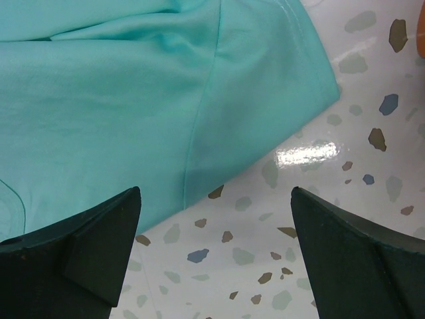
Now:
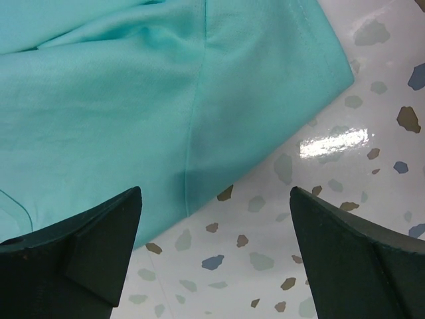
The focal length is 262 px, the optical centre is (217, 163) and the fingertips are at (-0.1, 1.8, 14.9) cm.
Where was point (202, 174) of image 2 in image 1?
[201, 171]
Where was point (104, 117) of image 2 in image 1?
[112, 111]
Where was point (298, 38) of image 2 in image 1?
[296, 57]
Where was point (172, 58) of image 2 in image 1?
[184, 62]
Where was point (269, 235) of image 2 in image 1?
[252, 233]
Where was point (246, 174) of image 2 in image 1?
[236, 176]
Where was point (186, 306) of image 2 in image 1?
[168, 297]
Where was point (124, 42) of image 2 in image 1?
[140, 44]
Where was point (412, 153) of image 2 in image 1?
[378, 168]
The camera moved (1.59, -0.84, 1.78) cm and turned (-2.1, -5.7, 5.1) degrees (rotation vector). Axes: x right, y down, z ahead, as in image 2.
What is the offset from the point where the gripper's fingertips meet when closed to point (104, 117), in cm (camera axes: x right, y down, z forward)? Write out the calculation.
Match in image 1: (112, 111)
Lens distortion: small
With the camera's turn undone = (112, 111) rotated by (2.1, 5.7, -5.1) degrees = (136, 111)
Parallax in x = 136 − 104 = 32 px
Pixels from centre = 136 − 217 = -81 px
Depth = (focal length × move right − pixels from centre × move ahead) / parallax = (262 × 1.59 − (-81) × 1.78) / 32 = (416.58 − (-144.18)) / 32 = 560.76 / 32 = 17.5 cm
Right of the camera = (x − centre x) × depth / focal length = (104 − 217) × 17.5 / 262 = -7.5 cm
Down from the camera = (y − centre y) × depth / focal length = (117 − 163) × 17.5 / 262 = -3.1 cm
From the fingertips = (right, down, depth) − fingertips = (-7.5, -3.1, 17.5) − (-0.1, 1.8, 14.9) = (-7.4, -4.9, 2.6) cm
Would closing now pinch that exact spot? no
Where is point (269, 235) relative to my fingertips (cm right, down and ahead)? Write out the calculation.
Match in image 1: (252, 233)
Lens distortion: small
With the camera's turn undone = (252, 233) rotated by (2.1, 5.7, -5.1) degrees = (284, 219)
Parallax in y = 219 − 235 = -16 px
Pixels from centre = 219 − 163 = 56 px
Depth = (focal length × move down − pixels from centre × move ahead) / parallax = (262 × (-0.84) − 56 × 1.78) / (-16) = (-220.08 − 99.68) / (-16) = -319.76 / (-16) = 20.0 cm
Right of the camera = (x − centre x) × depth / focal length = (269 − 217) × 20.0 / 262 = 4.0 cm
Down from the camera = (y − centre y) × depth / focal length = (235 − 163) × 20.0 / 262 = 5.5 cm
From the fingertips = (right, down, depth) − fingertips = (4.0, 5.5, 20.0) − (-0.1, 1.8, 14.9) = (4.1, 3.7, 5.1) cm
Would closing now pinch that exact spot? no
